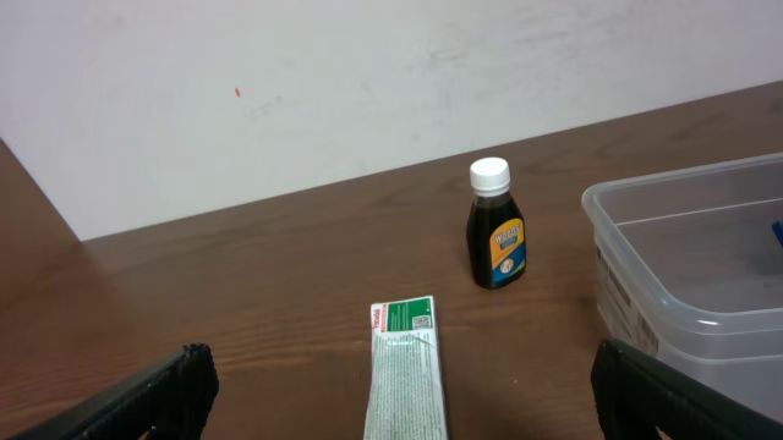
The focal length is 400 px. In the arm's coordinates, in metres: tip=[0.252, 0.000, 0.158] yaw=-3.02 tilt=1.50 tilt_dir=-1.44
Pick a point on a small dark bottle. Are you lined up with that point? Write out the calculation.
Small dark bottle: at (496, 221)
Going straight down, the gripper lands: below the image
Offset right in the image ≈ 0.064 m
Offset up in the image ≈ 0.207 m
Image right, in the arm's axes = (cos(yaw), sin(yaw)) = (cos(-3.02), sin(-3.02)) = (-0.993, -0.121)
Image up, in the arm's axes = (-sin(yaw), cos(yaw)) = (0.121, -0.993)
Move = offset right × image right + offset up × image up = 0.064 × (-0.993, -0.121) + 0.207 × (0.121, -0.993) = (-0.039, -0.213) m
New position = tip + move = (0.252, 0.000) + (-0.039, -0.213) = (0.213, -0.213) m
Distance to move = √((-0.039)² + (-0.213)²) = 0.217 m
Lined up (within 0.02 m)? 0.217 ≥ 0.02, so no
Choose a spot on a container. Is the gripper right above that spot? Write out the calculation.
Container: at (689, 252)
Going straight down, the gripper lands: below the image
Offset right in the image ≈ 0.198 m
Offset up in the image ≈ 0.174 m
Image right, in the arm's axes = (cos(yaw), sin(yaw)) = (cos(-3.02), sin(-3.02)) = (-0.993, -0.121)
Image up, in the arm's axes = (-sin(yaw), cos(yaw)) = (0.121, -0.993)
Move = offset right × image right + offset up × image up = 0.198 × (-0.993, -0.121) + 0.174 × (0.121, -0.993) = (-0.176, -0.197) m
New position = tip + move = (0.252, 0.000) + (-0.176, -0.197) = (0.076, -0.197) m
Distance to move = √((-0.176)² + (-0.197)²) = 0.264 m
Lined up (within 0.02 m)? 0.264 ≥ 0.02, so no
